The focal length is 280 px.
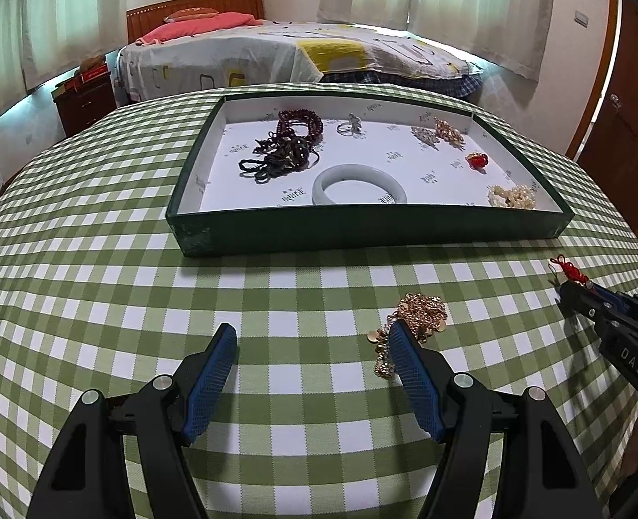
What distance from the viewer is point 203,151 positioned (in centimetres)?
19.4

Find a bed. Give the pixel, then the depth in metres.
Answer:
(288, 53), 0.456 metres

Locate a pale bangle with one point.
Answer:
(359, 184)

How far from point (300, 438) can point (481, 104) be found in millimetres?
1900

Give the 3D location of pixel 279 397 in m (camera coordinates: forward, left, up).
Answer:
(0.109, 0.017, -0.061)

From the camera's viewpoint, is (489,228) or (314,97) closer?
(489,228)

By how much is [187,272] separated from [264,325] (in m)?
0.06

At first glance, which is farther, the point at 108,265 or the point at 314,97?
the point at 314,97

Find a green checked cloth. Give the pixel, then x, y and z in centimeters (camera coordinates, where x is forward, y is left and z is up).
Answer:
(87, 271), at (13.9, 15.9, -0.9)

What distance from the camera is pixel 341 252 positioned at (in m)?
0.16

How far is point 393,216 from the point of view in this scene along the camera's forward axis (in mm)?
145

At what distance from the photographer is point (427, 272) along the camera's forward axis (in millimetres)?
159

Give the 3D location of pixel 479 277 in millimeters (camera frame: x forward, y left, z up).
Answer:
(160, -107, -12)

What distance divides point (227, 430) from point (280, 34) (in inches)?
34.00

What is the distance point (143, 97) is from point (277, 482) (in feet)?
5.79

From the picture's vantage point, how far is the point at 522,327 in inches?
5.37

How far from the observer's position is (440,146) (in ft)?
0.90

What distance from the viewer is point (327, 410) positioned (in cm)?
10.7

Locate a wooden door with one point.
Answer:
(622, 115)

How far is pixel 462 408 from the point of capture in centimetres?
6.2

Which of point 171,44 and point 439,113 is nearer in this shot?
point 439,113
